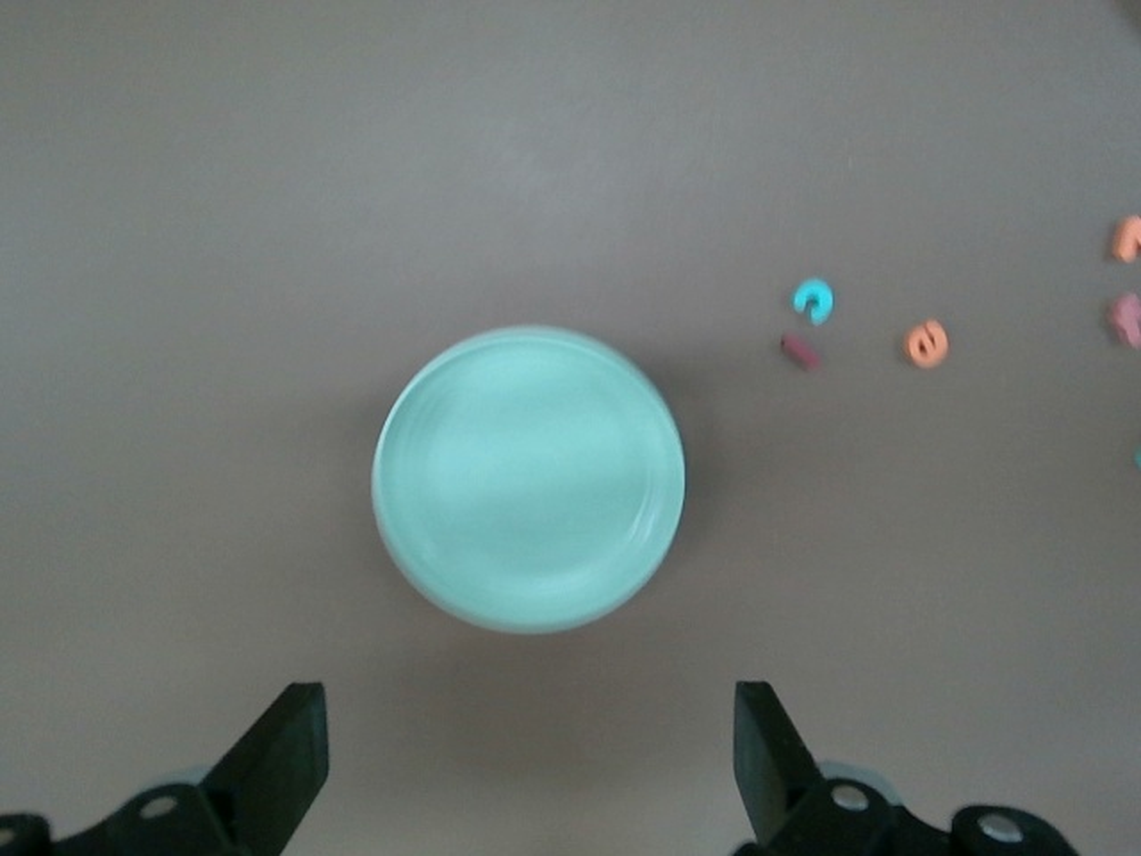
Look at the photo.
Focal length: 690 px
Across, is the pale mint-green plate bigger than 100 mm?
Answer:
Yep
